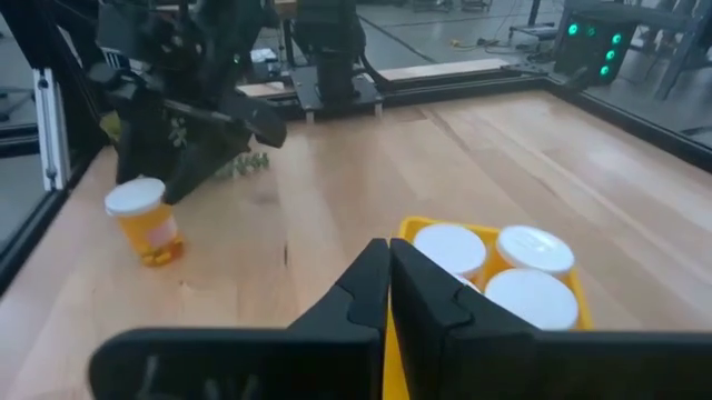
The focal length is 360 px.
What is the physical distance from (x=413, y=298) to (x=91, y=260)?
350mm

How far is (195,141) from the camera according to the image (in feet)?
1.023

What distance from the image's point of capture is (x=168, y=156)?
1.144ft

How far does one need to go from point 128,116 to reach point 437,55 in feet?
11.608

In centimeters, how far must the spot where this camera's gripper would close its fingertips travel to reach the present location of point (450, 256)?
11.9

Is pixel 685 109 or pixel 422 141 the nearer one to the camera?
pixel 422 141

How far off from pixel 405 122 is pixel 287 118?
177 mm

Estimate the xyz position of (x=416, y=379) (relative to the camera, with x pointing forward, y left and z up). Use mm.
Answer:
(76, -13, -38)

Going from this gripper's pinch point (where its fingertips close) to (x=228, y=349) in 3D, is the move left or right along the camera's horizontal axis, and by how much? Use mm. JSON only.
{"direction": "left", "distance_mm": 23}

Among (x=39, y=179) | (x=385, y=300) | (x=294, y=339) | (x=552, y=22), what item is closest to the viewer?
(x=294, y=339)

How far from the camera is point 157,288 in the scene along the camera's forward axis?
0.293 meters

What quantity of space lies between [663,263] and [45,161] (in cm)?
64.1

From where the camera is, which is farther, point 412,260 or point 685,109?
point 685,109

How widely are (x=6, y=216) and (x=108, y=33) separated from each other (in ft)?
0.819

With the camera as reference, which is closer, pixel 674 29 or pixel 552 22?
pixel 674 29

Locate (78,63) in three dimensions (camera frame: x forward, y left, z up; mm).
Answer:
(445, 347, 172)

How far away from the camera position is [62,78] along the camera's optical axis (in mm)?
441

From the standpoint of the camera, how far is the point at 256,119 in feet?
1.019

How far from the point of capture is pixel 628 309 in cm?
27.0

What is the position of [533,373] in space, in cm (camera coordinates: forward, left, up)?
(3.5, -1.7, -1.7)

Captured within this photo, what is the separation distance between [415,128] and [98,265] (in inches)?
15.97

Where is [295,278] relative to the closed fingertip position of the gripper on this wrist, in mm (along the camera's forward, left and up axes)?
(189, 61, -45)

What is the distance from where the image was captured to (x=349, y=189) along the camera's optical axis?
400 millimetres

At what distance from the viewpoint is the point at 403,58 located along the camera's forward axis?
10.910 feet

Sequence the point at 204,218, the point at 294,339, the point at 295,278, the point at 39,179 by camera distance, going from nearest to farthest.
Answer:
the point at 294,339 → the point at 295,278 → the point at 204,218 → the point at 39,179

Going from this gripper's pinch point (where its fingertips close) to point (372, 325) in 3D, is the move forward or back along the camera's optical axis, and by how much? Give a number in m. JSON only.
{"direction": "back", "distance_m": 0.050}

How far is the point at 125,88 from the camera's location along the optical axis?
0.302 m
